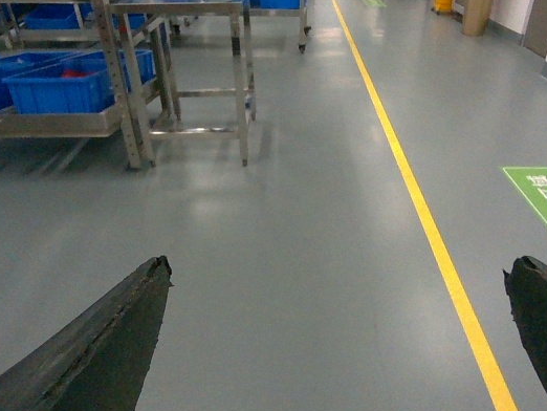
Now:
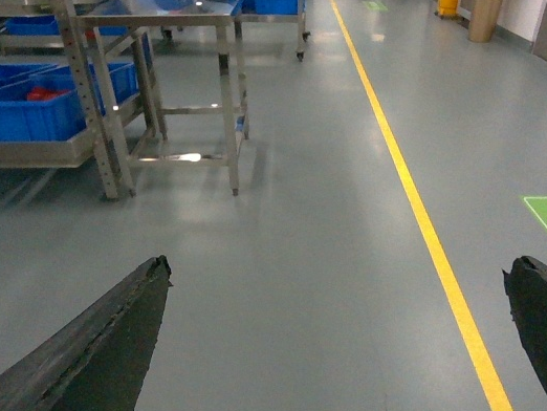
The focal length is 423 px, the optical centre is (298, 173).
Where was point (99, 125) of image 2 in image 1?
[125, 101]
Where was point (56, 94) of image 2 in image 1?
[88, 74]
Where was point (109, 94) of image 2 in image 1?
[135, 74]
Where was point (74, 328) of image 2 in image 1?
on the gripper
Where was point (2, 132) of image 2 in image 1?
[43, 106]
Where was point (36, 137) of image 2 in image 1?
[72, 110]
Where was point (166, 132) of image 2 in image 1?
[180, 113]
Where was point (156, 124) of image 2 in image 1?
[171, 106]
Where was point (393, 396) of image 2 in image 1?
[381, 316]
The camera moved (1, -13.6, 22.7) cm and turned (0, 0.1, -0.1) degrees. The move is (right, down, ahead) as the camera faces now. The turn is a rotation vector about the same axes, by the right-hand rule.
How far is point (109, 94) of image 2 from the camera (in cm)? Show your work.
Same point in image 1: (135, 74)
Lens distortion: small
Without the rotation = (135, 74) rotated by (0, -0.1, 0.1) degrees = (134, 74)
Shift in x = 134 − 109 = 25 px
Pixels from centre = 134 − 298 = -164 px
Depth = (focal length × move right − pixels from centre × move ahead) / shift = (423 × 1 − (-164) × 22.7) / 25 = (423 − (-3722.8)) / 25 = 4145.8 / 25 = 165.8 cm
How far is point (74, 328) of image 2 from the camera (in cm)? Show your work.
Same point in image 1: it moves with the camera, so can't triangulate
Depth by eye ≈ 7.4 cm
